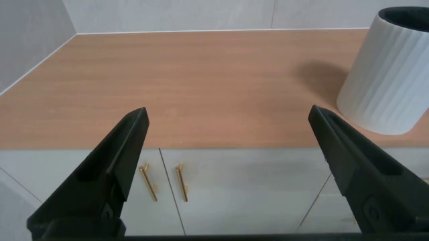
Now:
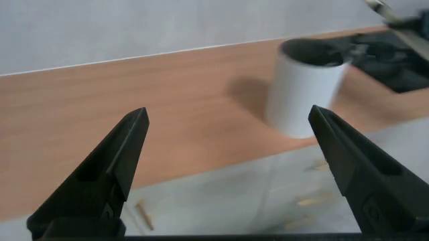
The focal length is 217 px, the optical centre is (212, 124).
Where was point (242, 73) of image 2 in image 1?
[314, 57]
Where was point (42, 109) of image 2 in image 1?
[108, 65]
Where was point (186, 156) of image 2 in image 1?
[237, 128]
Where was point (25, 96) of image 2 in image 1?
[97, 53]
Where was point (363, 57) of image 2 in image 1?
out of view
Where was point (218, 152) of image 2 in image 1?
[274, 130]
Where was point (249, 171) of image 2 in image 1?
[306, 160]
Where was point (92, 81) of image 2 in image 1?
[156, 47]
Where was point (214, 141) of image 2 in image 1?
[270, 118]
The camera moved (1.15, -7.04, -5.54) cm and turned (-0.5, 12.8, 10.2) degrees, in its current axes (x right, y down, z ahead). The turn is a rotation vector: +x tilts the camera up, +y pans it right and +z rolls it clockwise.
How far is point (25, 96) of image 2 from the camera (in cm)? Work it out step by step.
In image 1: (97, 53)
Lens distortion: small
Without the rotation = (97, 53) rotated by (0.5, -12.8, -10.2) degrees = (11, 68)
Parallax in y = 68 - 96 = -28 px
Pixels from centre = 68 - 124 = -56 px
Depth = (focal length * move down - pixels from centre * move ahead) / parallax = (217 * (-7.04) - (-56) * (-5.54)) / (-28) = (-1527.68 - 310.24) / (-28) = -1837.92 / (-28) = 65.6 cm
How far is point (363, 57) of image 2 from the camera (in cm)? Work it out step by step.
In image 1: out of view, so can't triangulate
Depth by eye ≈ 82.9 cm
